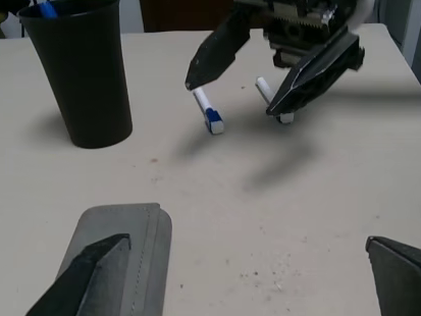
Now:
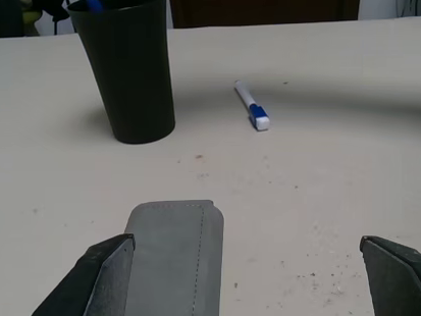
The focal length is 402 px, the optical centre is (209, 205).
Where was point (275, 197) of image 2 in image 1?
[225, 199]
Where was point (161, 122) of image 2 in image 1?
[117, 127]
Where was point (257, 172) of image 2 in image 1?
[209, 175]
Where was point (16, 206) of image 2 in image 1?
out of view
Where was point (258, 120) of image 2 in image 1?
[213, 124]
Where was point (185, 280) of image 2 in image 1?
[127, 282]
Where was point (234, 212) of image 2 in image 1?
[185, 215]
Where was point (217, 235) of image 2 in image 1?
[163, 238]
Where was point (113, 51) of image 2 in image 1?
[66, 57]
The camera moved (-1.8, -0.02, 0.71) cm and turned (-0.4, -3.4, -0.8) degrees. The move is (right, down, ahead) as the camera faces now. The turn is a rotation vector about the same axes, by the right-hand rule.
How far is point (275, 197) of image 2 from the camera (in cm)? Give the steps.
In image 1: (225, 199)
Lens distortion: small
Corrected for the turn = (225, 199) rotated by (0.4, 3.4, 0.8) degrees = (249, 197)
Parallax in x = 249 - 275 = -26 px
Pixels from centre = 249 - 209 = 40 px
Depth = (focal length * move right - pixels from centre * move ahead) / parallax = (402 * (-1.8) - 40 * 0.71) / (-26) = (-723.6 - 28.4) / (-26) = -752 / (-26) = 28.9 cm
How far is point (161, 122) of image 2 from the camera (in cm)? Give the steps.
In image 1: (117, 127)
Lens distortion: small
Corrected for the turn = (117, 127) rotated by (0.4, 3.4, 0.8) degrees = (143, 124)
Parallax in x = 143 - 161 = -18 px
Pixels from centre = 143 - 209 = -66 px
Depth = (focal length * move right - pixels from centre * move ahead) / parallax = (402 * (-1.8) - (-66) * 0.71) / (-18) = (-723.6 - (-46.86)) / (-18) = -676.74 / (-18) = 37.6 cm
